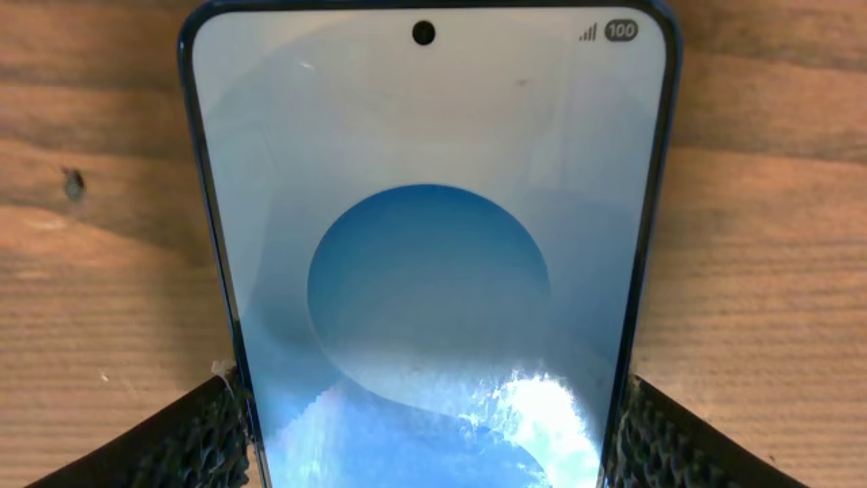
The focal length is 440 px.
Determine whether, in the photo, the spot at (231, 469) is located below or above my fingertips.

below

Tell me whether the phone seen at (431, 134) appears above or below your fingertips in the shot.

above

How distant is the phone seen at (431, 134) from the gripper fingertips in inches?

2.2

